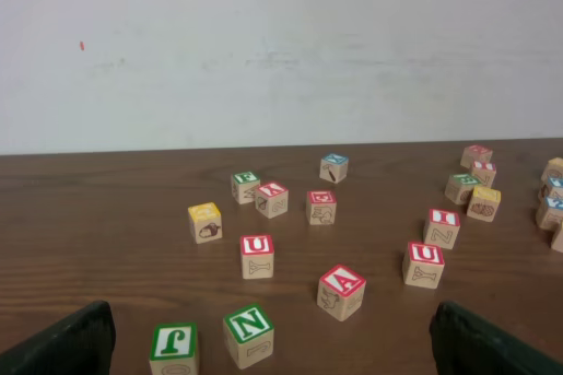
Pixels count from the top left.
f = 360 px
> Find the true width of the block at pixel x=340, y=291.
About 43 millimeters.
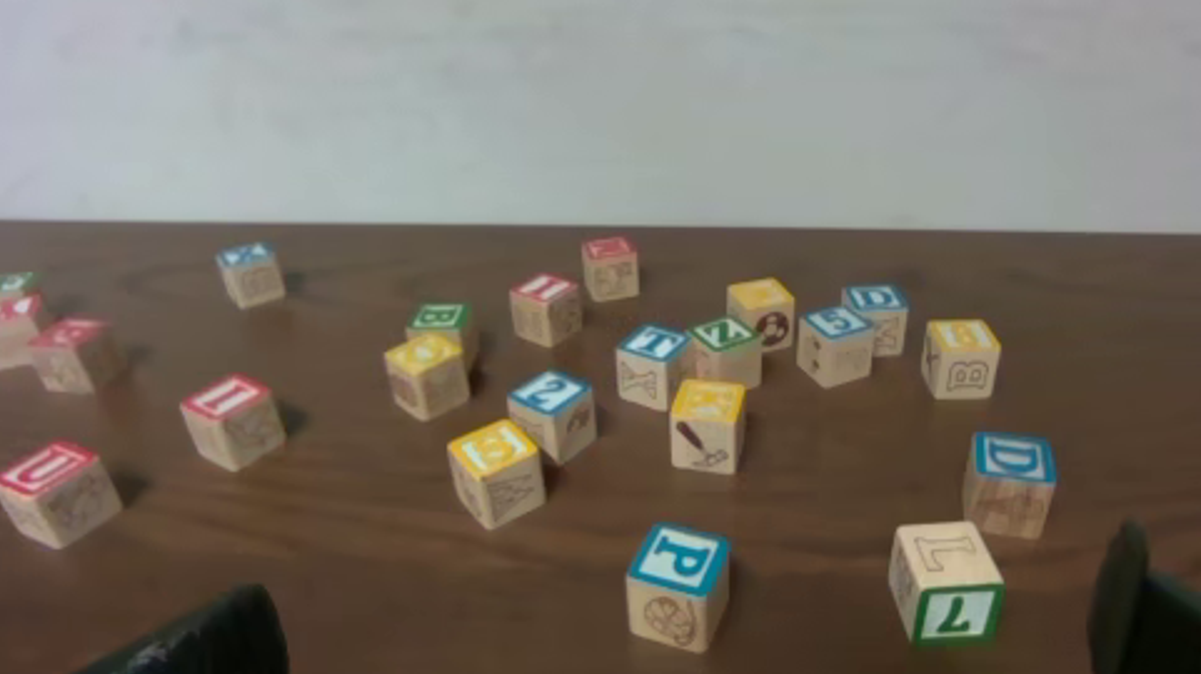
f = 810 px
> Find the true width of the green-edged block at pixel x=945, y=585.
About 40 millimeters.
